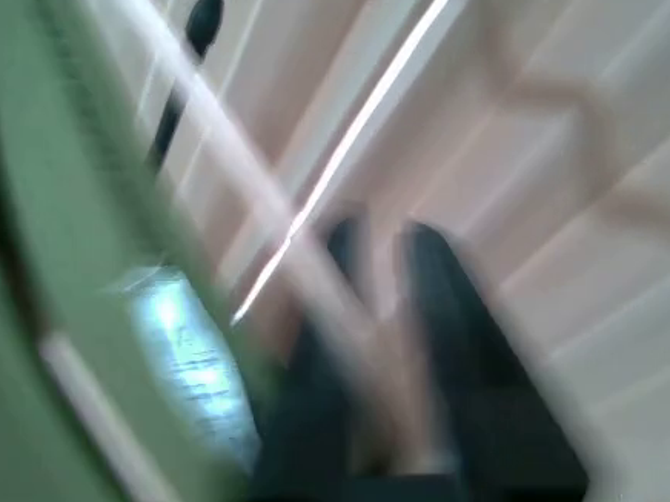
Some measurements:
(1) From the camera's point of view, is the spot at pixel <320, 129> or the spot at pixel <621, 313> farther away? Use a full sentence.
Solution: Between the spot at pixel <621, 313> and the spot at pixel <320, 129>, the object deeper in the scene is the spot at pixel <320, 129>.
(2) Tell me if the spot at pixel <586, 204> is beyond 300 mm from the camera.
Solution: yes
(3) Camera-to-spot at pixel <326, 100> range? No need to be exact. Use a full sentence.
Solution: By my estimate, the spot at pixel <326, 100> is 629 mm from the camera.
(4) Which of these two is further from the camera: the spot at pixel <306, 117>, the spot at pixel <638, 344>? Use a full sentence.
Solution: From the camera's viewpoint, the farther of the spot at pixel <306, 117> and the spot at pixel <638, 344> is the spot at pixel <306, 117>.
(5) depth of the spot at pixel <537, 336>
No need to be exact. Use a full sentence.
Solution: From the lens, the spot at pixel <537, 336> is about 599 mm away.
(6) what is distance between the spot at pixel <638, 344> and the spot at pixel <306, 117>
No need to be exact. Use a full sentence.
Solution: Taking depth into account, the spot at pixel <638, 344> and the spot at pixel <306, 117> are 476 mm apart.
